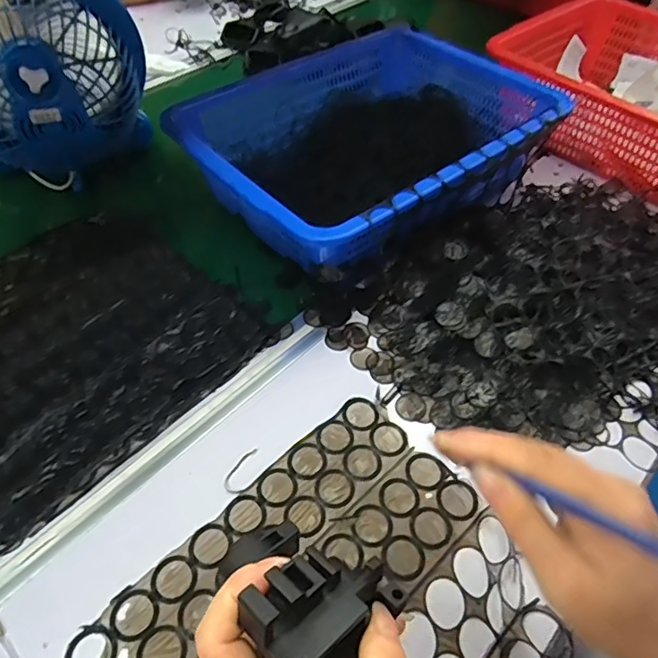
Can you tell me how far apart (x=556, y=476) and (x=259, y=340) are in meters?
0.337

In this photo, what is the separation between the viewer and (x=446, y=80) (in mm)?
700

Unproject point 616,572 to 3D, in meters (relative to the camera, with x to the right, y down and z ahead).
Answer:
(0.122, 0.103, 0.230)

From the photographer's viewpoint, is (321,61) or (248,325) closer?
(248,325)

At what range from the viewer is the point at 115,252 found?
59.4cm

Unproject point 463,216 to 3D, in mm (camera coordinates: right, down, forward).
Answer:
(156, -130, 627)

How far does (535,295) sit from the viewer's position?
518mm

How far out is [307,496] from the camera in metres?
0.436

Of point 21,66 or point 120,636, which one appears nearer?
point 120,636

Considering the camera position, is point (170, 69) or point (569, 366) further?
point (170, 69)

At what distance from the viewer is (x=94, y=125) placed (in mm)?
601

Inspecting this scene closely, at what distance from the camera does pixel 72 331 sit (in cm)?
53.3

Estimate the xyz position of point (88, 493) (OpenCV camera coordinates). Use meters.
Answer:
(-0.193, 0.132, 0.433)

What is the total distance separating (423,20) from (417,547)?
3.653ft

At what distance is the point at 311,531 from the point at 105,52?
542 mm

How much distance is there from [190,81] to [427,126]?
0.433 m

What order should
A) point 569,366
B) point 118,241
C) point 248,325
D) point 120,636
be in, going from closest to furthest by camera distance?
point 120,636 → point 569,366 → point 248,325 → point 118,241

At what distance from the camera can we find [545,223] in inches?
24.46

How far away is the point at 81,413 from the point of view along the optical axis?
1.563ft

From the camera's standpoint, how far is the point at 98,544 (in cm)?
40.4

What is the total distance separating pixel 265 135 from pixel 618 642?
634mm

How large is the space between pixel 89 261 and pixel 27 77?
0.190 metres

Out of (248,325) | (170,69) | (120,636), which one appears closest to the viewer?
(120,636)
